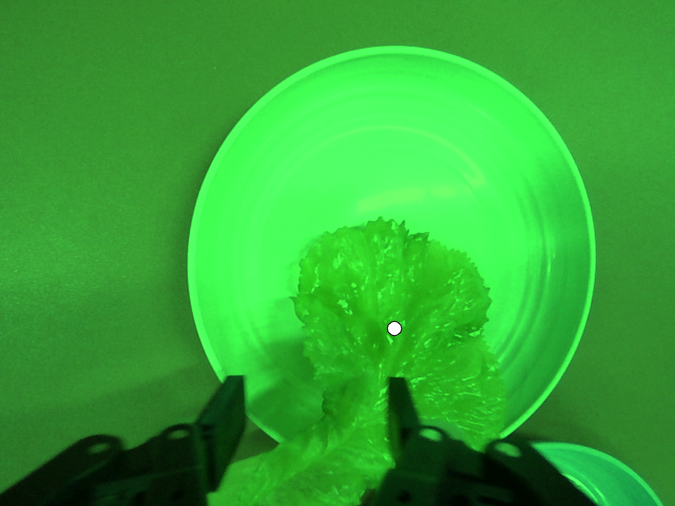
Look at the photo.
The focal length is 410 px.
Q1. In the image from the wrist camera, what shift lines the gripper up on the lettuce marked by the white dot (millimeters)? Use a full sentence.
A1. To point right at the lettuce marked by the white dot, I need to shift 34 millimetres right and 29 millimetres up.

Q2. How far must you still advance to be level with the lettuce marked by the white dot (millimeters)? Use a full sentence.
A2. Only counting the approach direction, the lettuce marked by the white dot is forward of the fingertip plane by 20 millimetres.

